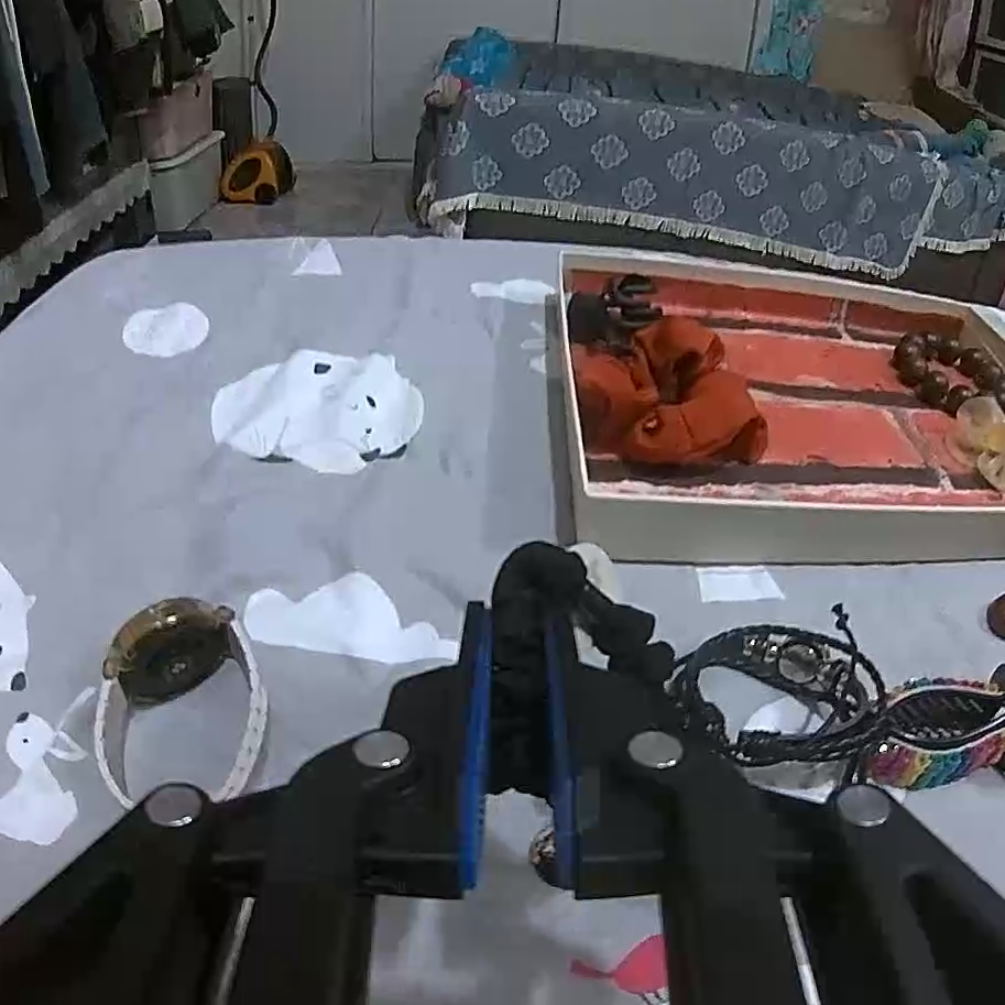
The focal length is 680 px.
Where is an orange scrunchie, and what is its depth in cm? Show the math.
Pixel: (662, 402)
Endpoints: (580, 410), (744, 382)
Size in the image = √((744 − 580)² + (410 − 382)²) = 166 px
Physical size ≈ 7.8 cm
Depth = focal length × physical size / size in the image = 680 × 7.8 / 166 = 32.0 cm
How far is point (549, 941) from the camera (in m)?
0.14
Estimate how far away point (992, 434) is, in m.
0.32
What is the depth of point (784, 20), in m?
2.83
